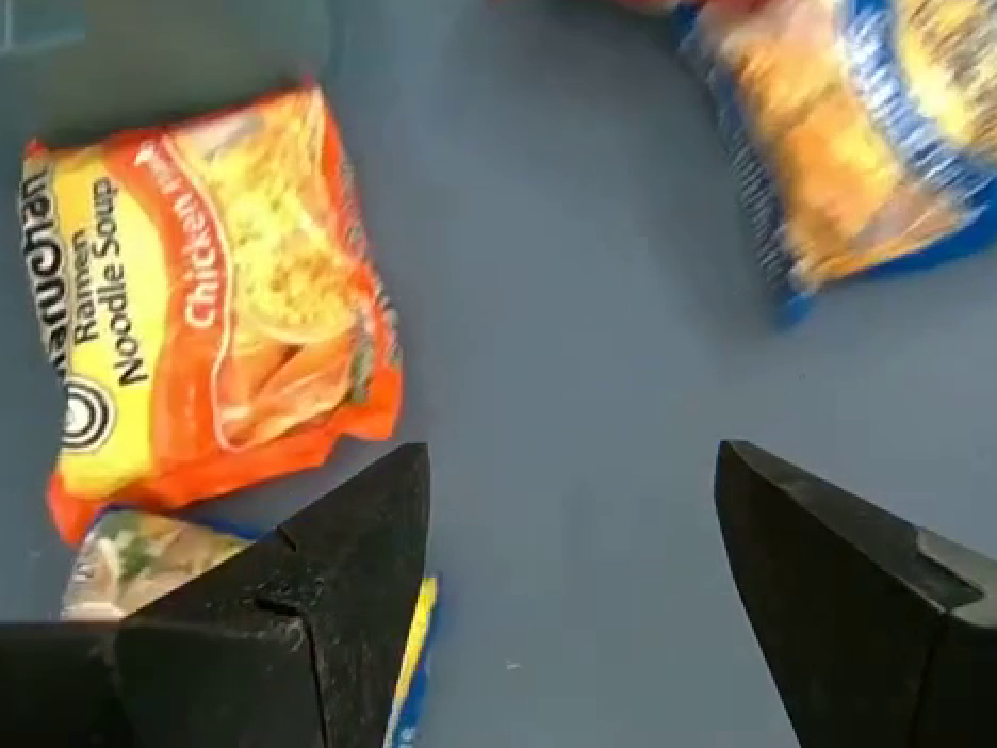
(1) The orange chicken packet at pixel (214, 310) is fixed in place; which horizontal direction should the yellow-and-blue soy sauce packet at pixel (908, 148) be shifted to reach it?
Solution: left
(2) From the yellow-and-blue soy sauce packet at pixel (908, 148), which vertical direction in the image leads to the orange chicken packet at pixel (214, 310)? Say up or down.
Solution: down
